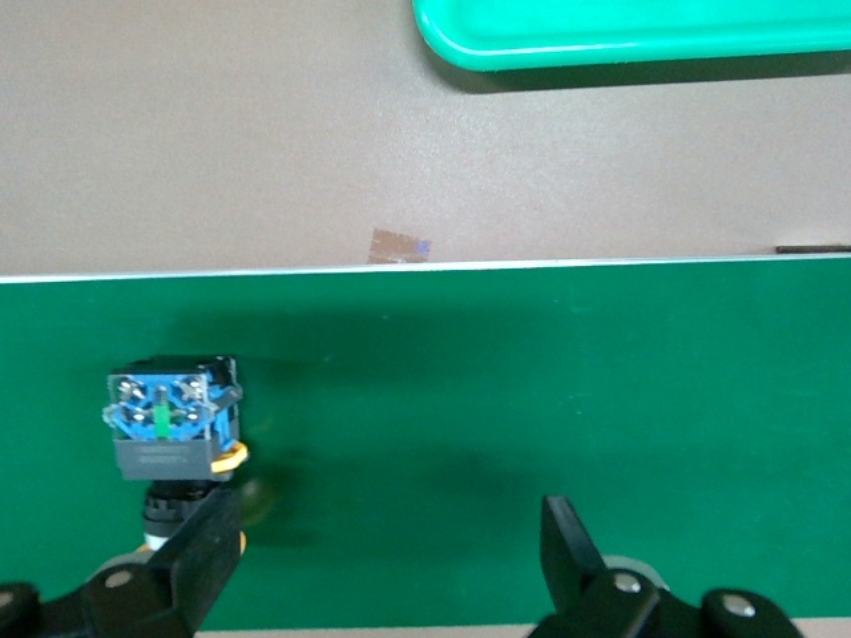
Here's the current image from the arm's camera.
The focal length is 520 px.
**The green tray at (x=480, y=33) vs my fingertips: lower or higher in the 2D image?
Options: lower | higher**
higher

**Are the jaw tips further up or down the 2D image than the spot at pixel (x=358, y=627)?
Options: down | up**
up

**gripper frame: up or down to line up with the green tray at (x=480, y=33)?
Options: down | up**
up

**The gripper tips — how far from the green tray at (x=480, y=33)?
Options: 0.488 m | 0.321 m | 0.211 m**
0.211 m

